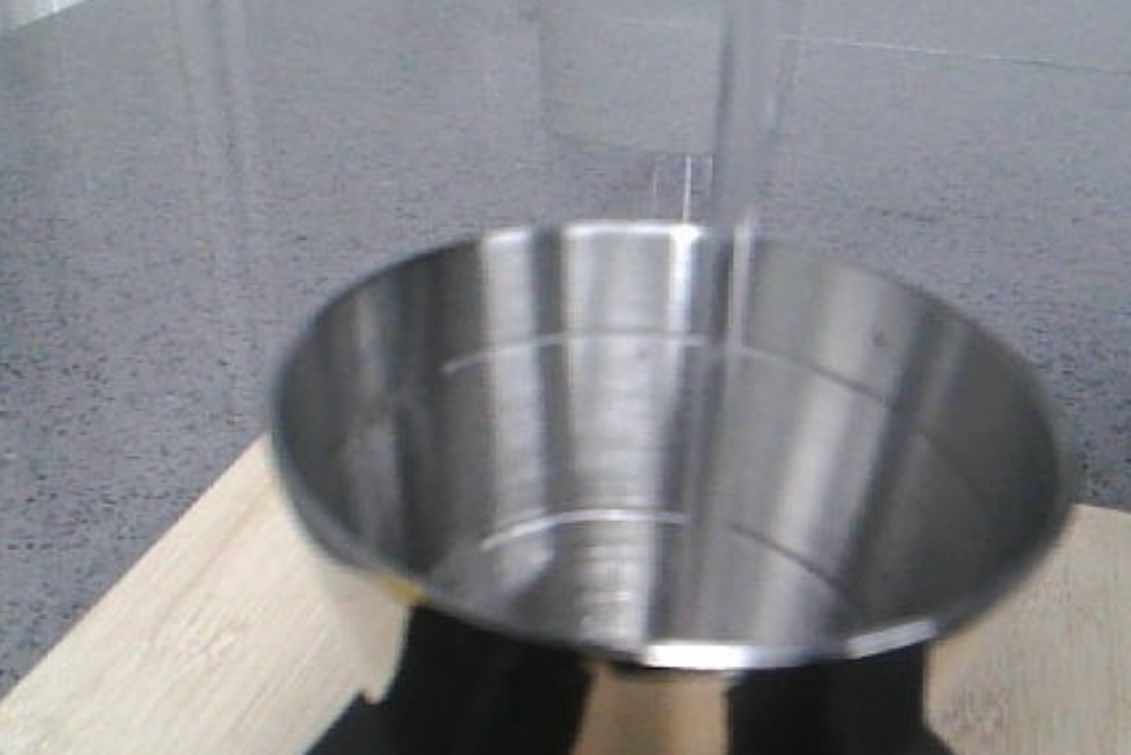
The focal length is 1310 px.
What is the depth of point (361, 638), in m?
0.07
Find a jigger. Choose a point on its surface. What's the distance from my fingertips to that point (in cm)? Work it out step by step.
Where the fingertips would meet: at (623, 709), depth ≈ 11.6 cm
Jigger: at (670, 537), depth ≈ 10.0 cm
Ahead = object depth − fingertip depth = 10.0 − 11.6 = -1.6 cm
Right of the fingertips ≈ 0.4 cm
Down from the fingertips ≈ -1.8 cm
Distance = √(ahead² + right² + down²) = √((-1.6)² + 0.4² + (-1.8)²) = 2.4 cm
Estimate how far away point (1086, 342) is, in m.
0.46
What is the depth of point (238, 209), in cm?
52.9
